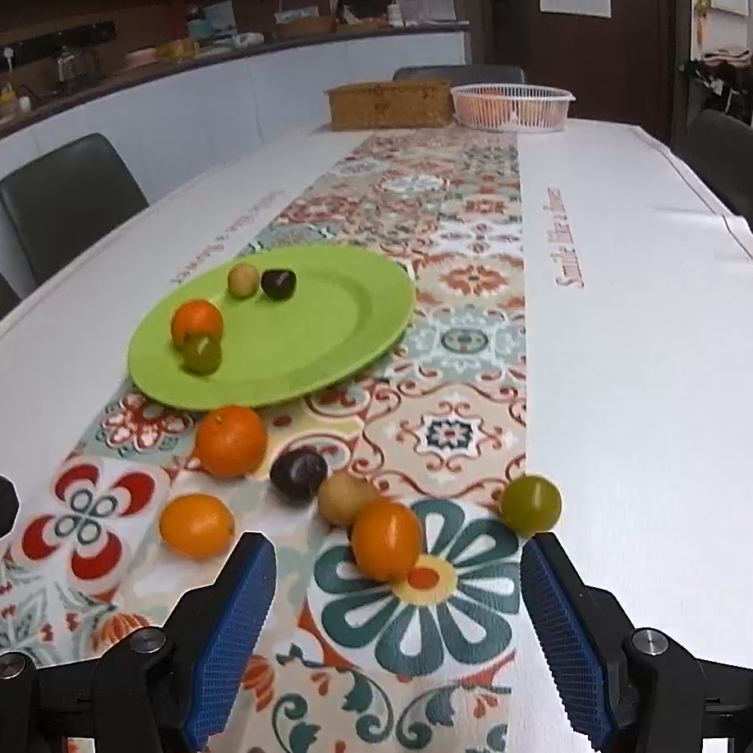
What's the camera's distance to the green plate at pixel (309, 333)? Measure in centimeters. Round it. 36 cm
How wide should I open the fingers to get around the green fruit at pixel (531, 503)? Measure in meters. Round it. 0.03 m
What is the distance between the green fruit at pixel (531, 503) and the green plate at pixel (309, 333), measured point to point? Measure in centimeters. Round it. 21 cm
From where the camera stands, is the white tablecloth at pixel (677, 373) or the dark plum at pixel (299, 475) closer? The dark plum
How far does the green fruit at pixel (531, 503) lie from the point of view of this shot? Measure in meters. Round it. 0.21 m
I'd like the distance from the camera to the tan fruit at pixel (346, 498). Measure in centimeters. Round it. 22 cm
